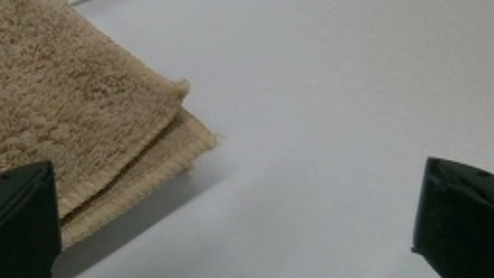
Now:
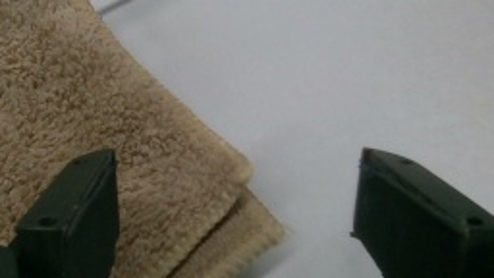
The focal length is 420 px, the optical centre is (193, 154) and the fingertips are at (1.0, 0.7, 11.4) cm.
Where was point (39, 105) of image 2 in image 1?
[15, 55]
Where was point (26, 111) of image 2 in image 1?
[3, 59]
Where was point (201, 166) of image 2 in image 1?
[150, 96]
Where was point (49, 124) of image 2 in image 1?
[23, 69]
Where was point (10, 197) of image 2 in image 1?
out of view
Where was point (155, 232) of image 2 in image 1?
[111, 142]
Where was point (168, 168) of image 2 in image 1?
[122, 101]
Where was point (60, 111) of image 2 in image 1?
[33, 59]
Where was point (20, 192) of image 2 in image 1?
out of view
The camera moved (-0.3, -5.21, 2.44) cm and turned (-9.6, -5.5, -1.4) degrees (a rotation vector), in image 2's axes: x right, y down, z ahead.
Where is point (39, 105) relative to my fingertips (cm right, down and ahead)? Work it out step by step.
In image 1: (15, 55)
Lens distortion: small
Without the rotation = (15, 55) rotated by (9.6, 5.5, 1.4) degrees = (56, -22)
Disparity in y = -22 − 105 = -127 px
Pixels from centre = -22 − 154 = -176 px
Depth = (focal length × move down − pixels from centre × move ahead) / disparity = (420 × (-5.21) − (-176) × 2.44) / (-127) = (-2188.2 − (-429.44)) / (-127) = -1758.76 / (-127) = 13.8 cm
Right of the camera = (x − centre x) × depth / focal length = (39 − 193) × 13.8 / 420 = -5.1 cm
Down from the camera = (y − centre y) × depth / focal length = (105 − 154) × 13.8 / 420 = -1.6 cm
Offset = (right, down, depth) − fingertips = (-5.1, -1.6, 13.8) − (1.0, 0.7, 11.4) = (-6.1, -2.3, 2.4) cm
Would closing now pinch that exact spot? no
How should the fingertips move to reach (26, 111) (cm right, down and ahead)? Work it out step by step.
In image 1: (3, 59)
Lens distortion: small
Without the rotation = (3, 59) rotated by (9.6, 5.5, 1.4) degrees = (44, -18)
Disparity in y = -18 − 111 = -129 px
Pixels from centre = -18 − 154 = -172 px
Depth = (focal length × move down − pixels from centre × move ahead) / disparity = (420 × (-5.21) − (-172) × 2.44) / (-129) = (-2188.2 − (-419.68)) / (-129) = -1768.52 / (-129) = 13.7 cm
Right of the camera = (x − centre x) × depth / focal length = (26 − 193) × 13.7 / 420 = -5.4 cm
Down from the camera = (y − centre y) × depth / focal length = (111 − 154) × 13.7 / 420 = -1.4 cm
Offset = (right, down, depth) − fingertips = (-5.4, -1.4, 13.7) − (1.0, 0.7, 11.4) = (-6.4, -2.1, 2.3) cm
Would closing now pinch that exact spot? no
